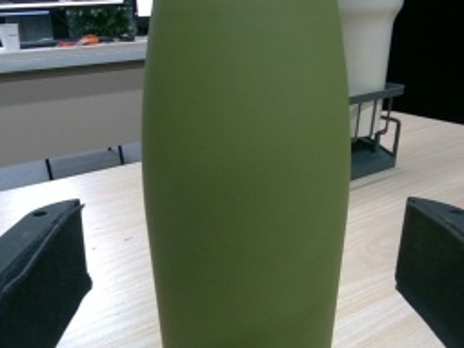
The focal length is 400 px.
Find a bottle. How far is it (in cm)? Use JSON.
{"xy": [244, 190], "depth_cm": 11.0}
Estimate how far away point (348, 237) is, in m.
0.370
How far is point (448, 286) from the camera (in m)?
0.082
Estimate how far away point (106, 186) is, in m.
0.516
